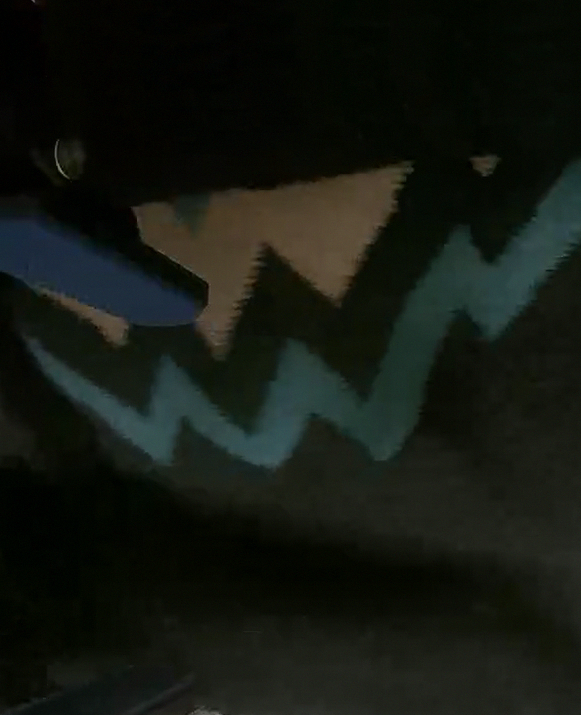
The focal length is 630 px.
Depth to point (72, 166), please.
8.7 cm
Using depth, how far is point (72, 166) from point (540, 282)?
12.4 cm
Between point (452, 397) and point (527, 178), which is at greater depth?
Point (452, 397)
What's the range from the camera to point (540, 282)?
16.1 cm
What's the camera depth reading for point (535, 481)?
18.7 cm
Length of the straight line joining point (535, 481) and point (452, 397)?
4.0 cm
